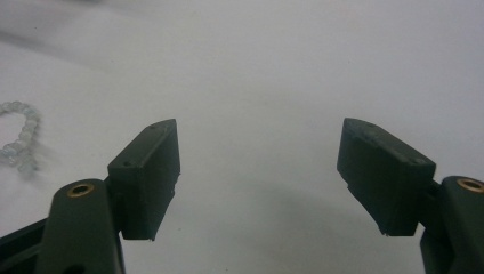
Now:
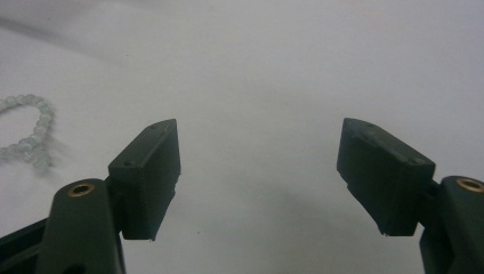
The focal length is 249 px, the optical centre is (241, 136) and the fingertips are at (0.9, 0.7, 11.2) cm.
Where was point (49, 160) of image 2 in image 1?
[34, 164]
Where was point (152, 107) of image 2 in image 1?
[137, 111]
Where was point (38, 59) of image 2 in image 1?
[24, 67]
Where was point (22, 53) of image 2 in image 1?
[8, 61]
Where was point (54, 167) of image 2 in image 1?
[39, 171]
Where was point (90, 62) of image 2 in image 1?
[76, 68]
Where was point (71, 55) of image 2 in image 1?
[57, 62]
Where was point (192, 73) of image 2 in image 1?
[177, 77]
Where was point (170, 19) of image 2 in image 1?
[155, 25]
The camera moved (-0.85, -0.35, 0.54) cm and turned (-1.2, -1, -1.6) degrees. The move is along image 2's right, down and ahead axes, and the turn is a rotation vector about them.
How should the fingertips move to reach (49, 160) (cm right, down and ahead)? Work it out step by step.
Same point in image 1: (34, 164)
Lens distortion: small
With the camera's turn undone = (34, 164) rotated by (1.2, 1, 1.6) degrees = (41, 153)
Shift in x = 41 - 49 = -8 px, too small to triangulate
Estimated depth ~ 14.3 cm
Right of the camera ~ -11.2 cm
Down from the camera ~ 1.4 cm
Offset = (right, down, depth) - fingertips = (-11.2, 1.4, 14.3) - (0.9, 0.7, 11.2) = (-12.1, 0.7, 3.1) cm
Is that point where the fingertips would close? no
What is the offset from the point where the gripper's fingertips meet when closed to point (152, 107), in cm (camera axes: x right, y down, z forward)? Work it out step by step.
Same point in image 1: (137, 111)
Lens distortion: small
With the camera's turn undone = (137, 111) rotated by (1.2, 1, 1.6) degrees = (143, 103)
Shift in x = 143 - 152 = -9 px, too small to triangulate
Estimated depth ~ 16.2 cm
Right of the camera = (x - centre x) * depth / focal length = (152 - 241) * 16.2 / 249 = -5.8 cm
Down from the camera = (y - centre y) * depth / focal length = (107 - 136) * 16.2 / 249 = -1.9 cm
Offset = (right, down, depth) - fingertips = (-5.8, -1.9, 16.2) - (0.9, 0.7, 11.2) = (-6.7, -2.6, 5.0) cm
Is that point where the fingertips would close? no
